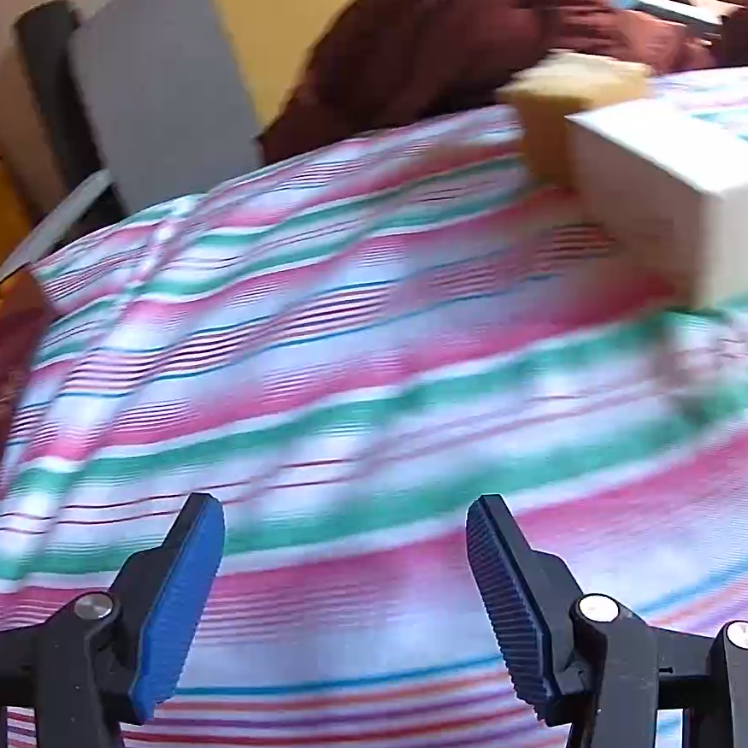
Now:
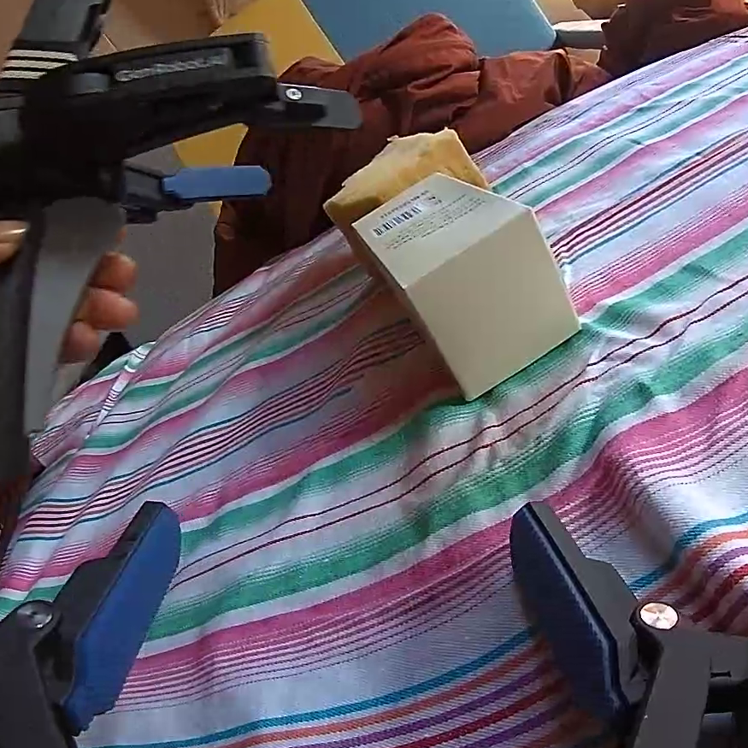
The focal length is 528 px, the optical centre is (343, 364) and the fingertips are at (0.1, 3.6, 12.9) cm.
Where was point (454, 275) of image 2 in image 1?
[742, 198]
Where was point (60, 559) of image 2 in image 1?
[131, 423]
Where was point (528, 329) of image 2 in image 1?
out of view
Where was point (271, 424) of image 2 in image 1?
[443, 296]
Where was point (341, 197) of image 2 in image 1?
[534, 88]
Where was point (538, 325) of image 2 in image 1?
out of view
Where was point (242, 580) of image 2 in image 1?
[501, 460]
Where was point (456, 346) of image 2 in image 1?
[715, 261]
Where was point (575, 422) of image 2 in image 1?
out of view
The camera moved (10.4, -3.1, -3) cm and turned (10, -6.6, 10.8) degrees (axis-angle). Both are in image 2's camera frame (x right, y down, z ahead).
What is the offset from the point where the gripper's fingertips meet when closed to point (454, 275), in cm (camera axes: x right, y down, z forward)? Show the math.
Match in image 1: (742, 198)
Lens distortion: too large to triangulate
Depth by eye ≈ 15.9 cm
Right of the camera = (x - centre x) × depth / focal length = (454 - 343) × 15.9 / 528 = 3.3 cm
Down from the camera = (y - centre y) × depth / focal length = (275 - 364) × 15.9 / 528 = -2.7 cm
Offset = (right, down, depth) - fingertips = (3.3, -2.7, 15.9) - (0.1, 3.6, 12.9) = (3.2, -6.3, 3.0) cm
Would closing now pinch that exact spot? no
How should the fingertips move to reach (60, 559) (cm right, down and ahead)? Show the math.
Match in image 1: (131, 423)
Lens distortion: too large to triangulate
Depth by eye ≈ 25.8 cm
Right of the camera ≈ -16.4 cm
Down from the camera ≈ 11.2 cm
Offset = (right, down, depth) - fingertips = (-16.4, 11.2, 25.8) - (0.1, 3.6, 12.9) = (-16.5, 7.6, 12.9) cm
Would closing now pinch that exact spot? no
